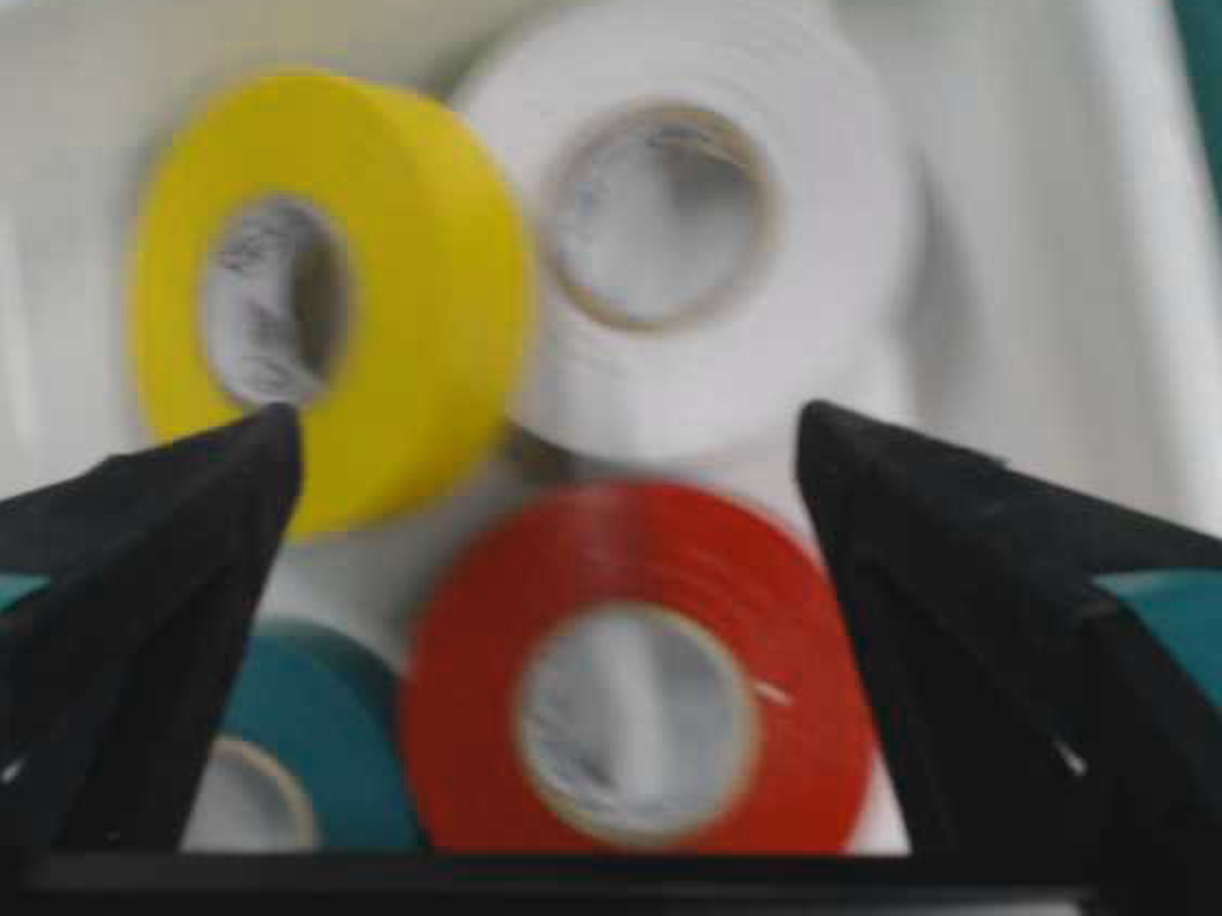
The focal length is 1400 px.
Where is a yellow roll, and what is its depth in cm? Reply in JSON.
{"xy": [394, 283], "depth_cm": 19.0}
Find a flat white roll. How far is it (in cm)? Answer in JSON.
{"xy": [744, 283], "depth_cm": 19.6}
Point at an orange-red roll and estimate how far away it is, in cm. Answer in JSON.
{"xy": [645, 689], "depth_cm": 22.0}
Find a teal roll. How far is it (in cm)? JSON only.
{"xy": [315, 740], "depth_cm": 21.6}
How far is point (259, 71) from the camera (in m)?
0.24
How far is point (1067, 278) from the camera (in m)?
0.19
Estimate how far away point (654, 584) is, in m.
0.20
